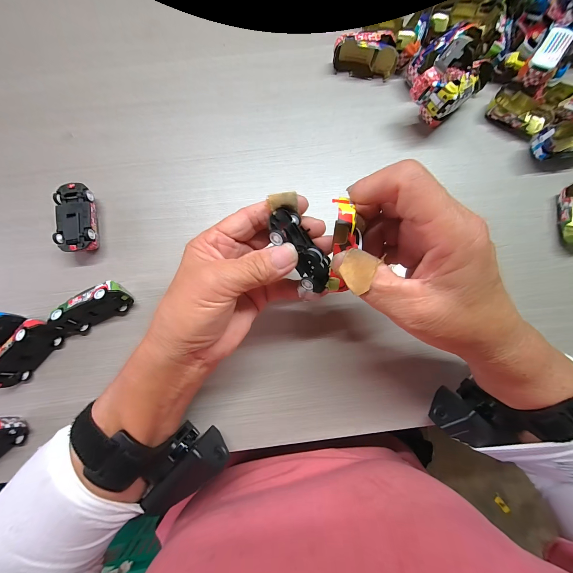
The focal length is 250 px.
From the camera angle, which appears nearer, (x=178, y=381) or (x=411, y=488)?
(x=178, y=381)

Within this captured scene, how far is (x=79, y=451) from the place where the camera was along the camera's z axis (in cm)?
16.6

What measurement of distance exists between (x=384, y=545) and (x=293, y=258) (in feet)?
0.62

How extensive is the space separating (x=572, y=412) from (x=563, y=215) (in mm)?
207

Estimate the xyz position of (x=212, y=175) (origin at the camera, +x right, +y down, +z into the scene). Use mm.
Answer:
(-77, -115, 263)

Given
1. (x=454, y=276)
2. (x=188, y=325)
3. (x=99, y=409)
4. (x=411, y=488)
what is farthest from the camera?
(x=411, y=488)

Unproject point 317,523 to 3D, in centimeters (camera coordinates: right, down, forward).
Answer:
(2.2, 16.3, 17.4)

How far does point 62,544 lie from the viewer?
0.16m

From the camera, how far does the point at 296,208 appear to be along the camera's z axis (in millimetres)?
176

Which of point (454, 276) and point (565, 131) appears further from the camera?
point (565, 131)

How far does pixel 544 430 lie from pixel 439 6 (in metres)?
0.41

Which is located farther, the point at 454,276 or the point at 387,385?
the point at 387,385

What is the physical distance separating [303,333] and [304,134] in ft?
0.68

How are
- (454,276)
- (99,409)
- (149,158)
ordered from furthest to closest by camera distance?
(149,158), (99,409), (454,276)

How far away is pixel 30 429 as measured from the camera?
22.5 centimetres

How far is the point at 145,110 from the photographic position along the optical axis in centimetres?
27.1

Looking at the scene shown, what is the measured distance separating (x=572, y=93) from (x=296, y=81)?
301 mm

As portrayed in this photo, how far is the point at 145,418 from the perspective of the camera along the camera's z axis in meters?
0.17

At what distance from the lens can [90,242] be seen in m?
0.23

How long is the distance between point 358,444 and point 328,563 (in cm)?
17.4

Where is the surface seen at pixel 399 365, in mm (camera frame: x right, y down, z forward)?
(106, 74, 238)

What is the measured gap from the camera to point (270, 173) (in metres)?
0.26

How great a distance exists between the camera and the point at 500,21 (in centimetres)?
26.0
